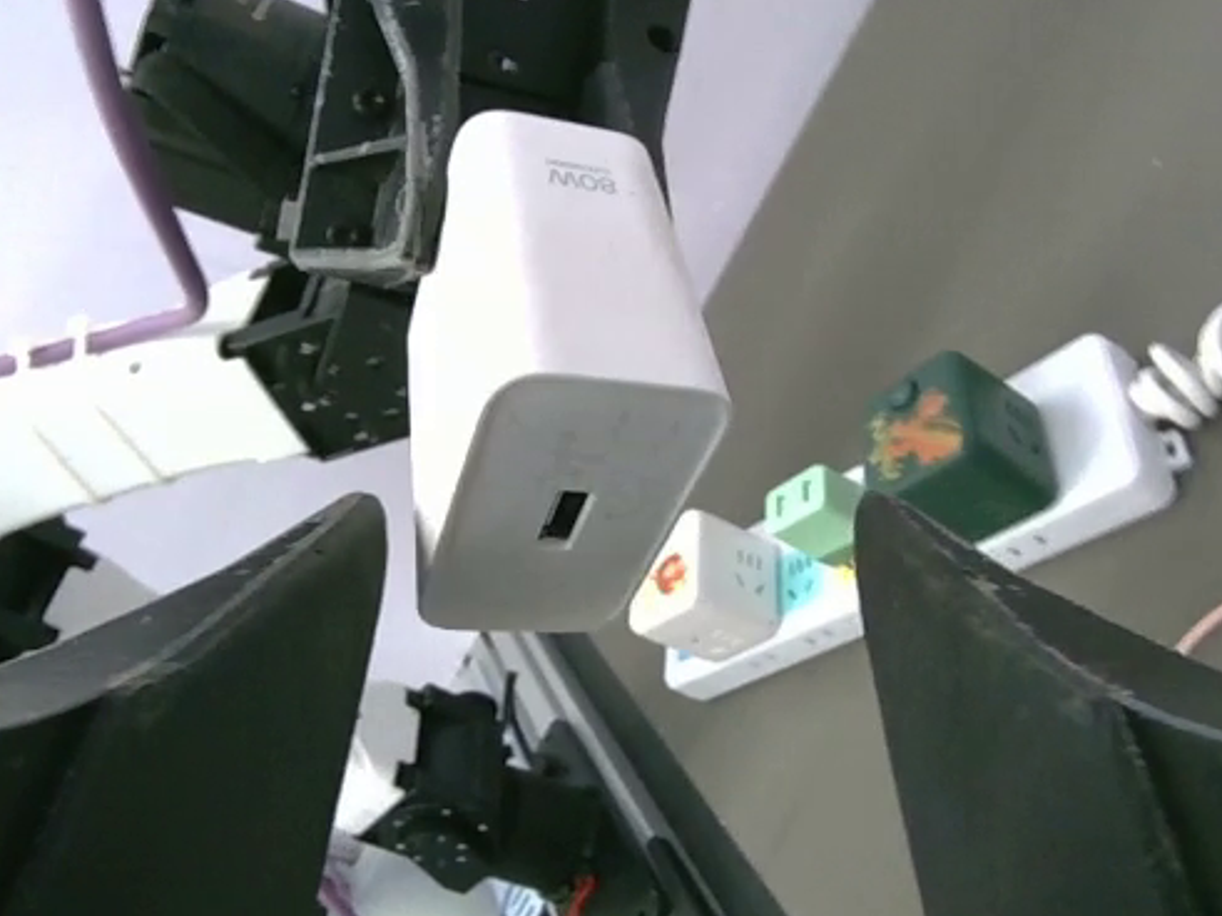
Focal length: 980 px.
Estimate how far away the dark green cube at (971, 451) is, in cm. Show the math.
Real size ≈ 7.9 cm
Edge pixels: (877, 401), (1053, 494)
Size in pixels = √((1053 - 877)² + (494 - 401)²) = 199 px
Distance = focal length × real size / size in pixels = 980 × 7.9 / 199 = 38.9 cm
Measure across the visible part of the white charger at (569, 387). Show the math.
Real size ≈ 7.3 cm
Edge pixels: (569, 125), (569, 630)
Size in pixels = 630 - 125 = 505 px
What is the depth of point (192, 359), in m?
0.335
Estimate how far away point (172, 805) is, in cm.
7.9
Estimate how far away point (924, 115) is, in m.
0.678
